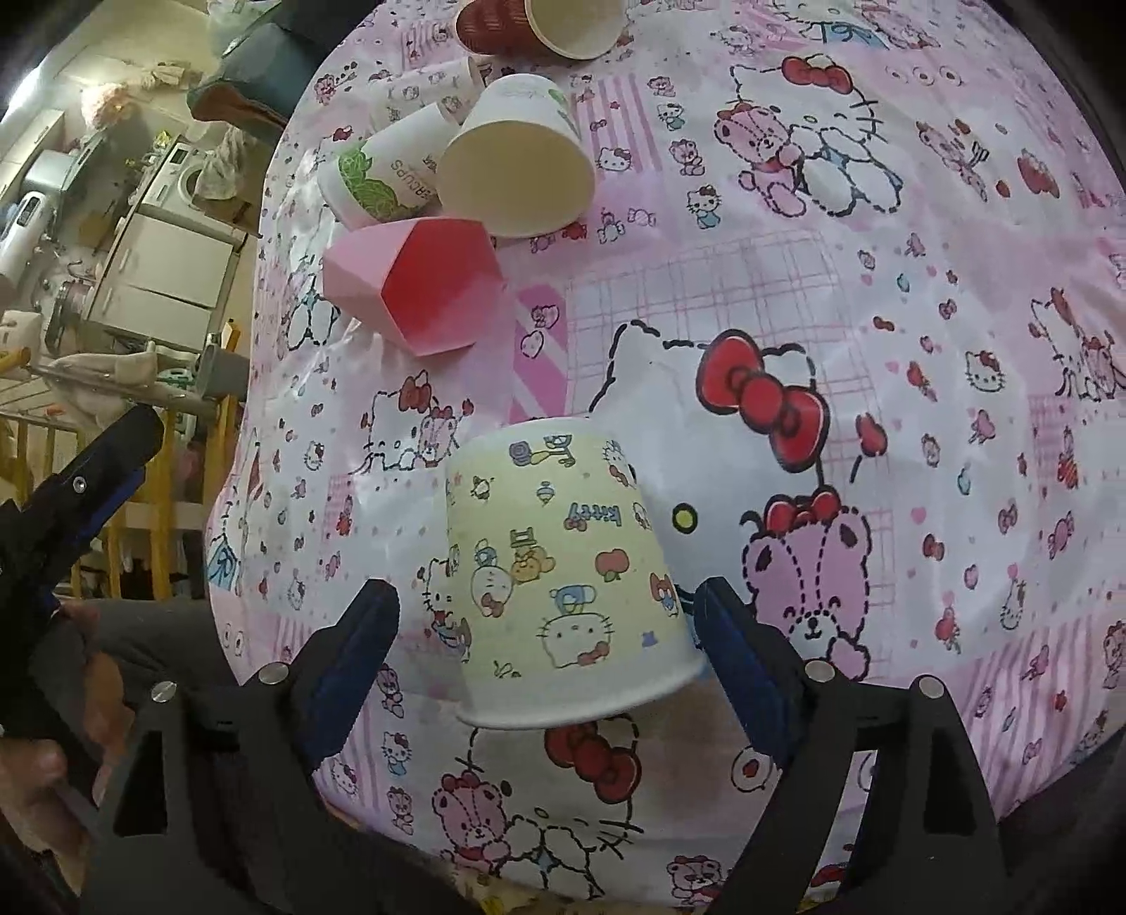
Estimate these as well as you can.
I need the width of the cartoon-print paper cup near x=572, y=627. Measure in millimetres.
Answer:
57
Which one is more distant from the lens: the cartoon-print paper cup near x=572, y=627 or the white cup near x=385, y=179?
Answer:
white cup
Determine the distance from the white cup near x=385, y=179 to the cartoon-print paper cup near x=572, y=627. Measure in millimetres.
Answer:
243
